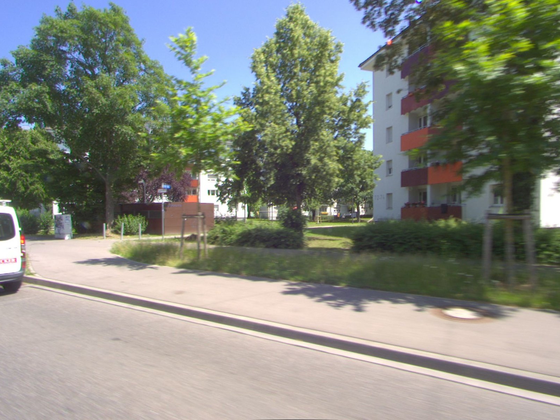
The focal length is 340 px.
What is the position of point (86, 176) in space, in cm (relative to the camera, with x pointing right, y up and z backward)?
(-1177, 195, -2150)

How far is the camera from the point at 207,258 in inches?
376

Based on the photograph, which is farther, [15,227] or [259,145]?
[259,145]

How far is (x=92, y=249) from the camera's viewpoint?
45.8ft

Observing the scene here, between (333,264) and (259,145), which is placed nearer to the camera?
(333,264)

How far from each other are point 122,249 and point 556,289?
1235 cm

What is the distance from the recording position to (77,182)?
2253 centimetres

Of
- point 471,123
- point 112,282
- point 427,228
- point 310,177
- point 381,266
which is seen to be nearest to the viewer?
point 471,123

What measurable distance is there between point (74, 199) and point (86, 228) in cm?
204

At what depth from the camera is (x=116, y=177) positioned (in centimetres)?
2213

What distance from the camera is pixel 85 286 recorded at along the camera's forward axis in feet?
23.5

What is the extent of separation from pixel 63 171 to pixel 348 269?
2153 cm

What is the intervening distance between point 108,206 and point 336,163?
50.3 ft

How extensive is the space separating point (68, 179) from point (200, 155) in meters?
15.6

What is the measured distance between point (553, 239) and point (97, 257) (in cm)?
1326

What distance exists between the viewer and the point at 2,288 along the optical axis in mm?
7648

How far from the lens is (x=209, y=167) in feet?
35.3

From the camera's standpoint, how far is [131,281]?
24.4 feet

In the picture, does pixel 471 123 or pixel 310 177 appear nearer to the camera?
pixel 471 123

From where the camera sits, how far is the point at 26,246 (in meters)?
7.28

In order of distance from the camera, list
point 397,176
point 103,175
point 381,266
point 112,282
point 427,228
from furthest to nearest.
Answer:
point 397,176
point 103,175
point 427,228
point 112,282
point 381,266

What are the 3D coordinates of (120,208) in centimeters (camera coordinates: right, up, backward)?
(-1213, 12, -2669)

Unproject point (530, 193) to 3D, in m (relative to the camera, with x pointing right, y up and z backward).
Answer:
(6.76, 0.43, -8.99)
